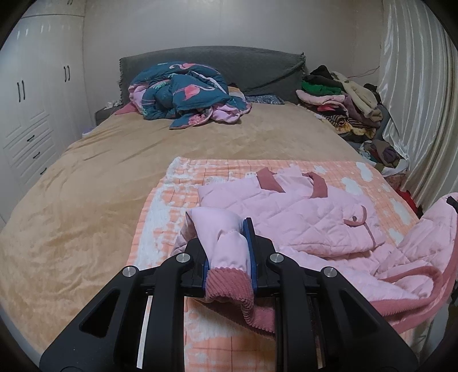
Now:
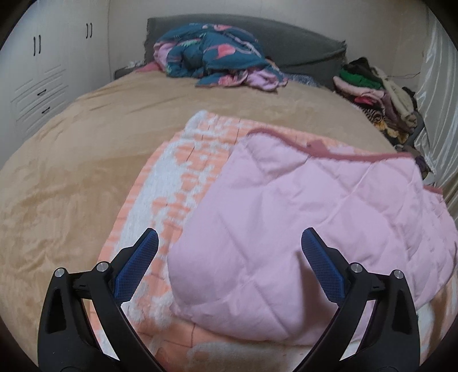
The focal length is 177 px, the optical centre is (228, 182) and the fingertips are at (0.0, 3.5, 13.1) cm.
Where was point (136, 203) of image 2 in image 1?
[143, 233]
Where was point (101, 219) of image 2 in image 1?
[121, 246]
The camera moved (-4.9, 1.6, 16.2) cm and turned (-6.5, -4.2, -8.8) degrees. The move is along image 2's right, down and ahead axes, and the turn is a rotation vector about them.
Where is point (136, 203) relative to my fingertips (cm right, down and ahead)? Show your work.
Match in image 1: (143, 233)
Lens distortion: too large to triangulate
Estimated depth ≈ 25.5 cm
Right of the camera ≈ -14.8 cm
Down from the camera ≈ 3.5 cm
From the fingertips = (right, down, depth) - fingertips = (-14.8, 3.5, 25.5) - (0.0, 3.5, 13.1) = (-14.8, 0.0, 12.4) cm
Between the fingers? no
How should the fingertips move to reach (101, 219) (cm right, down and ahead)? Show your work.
Match in image 1: (121, 246)
Lens distortion: too large to triangulate
Estimated depth ≈ 22.5 cm
Right of the camera ≈ -20.5 cm
Down from the camera ≈ 6.0 cm
From the fingertips = (right, down, depth) - fingertips = (-20.5, 6.0, 22.5) - (0.0, 3.5, 13.1) = (-20.5, 2.5, 9.4) cm
Between the fingers? no
